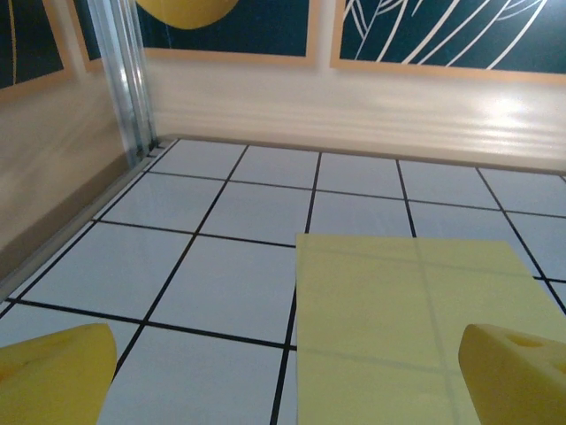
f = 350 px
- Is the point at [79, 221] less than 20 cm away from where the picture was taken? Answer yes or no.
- no
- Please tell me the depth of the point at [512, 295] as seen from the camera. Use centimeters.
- 27.0 cm
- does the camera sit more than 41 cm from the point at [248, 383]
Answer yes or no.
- no
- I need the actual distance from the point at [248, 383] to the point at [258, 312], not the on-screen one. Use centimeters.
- 5.4 cm
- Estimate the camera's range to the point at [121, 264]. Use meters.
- 0.290 m
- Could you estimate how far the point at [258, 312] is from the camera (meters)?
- 0.253 m
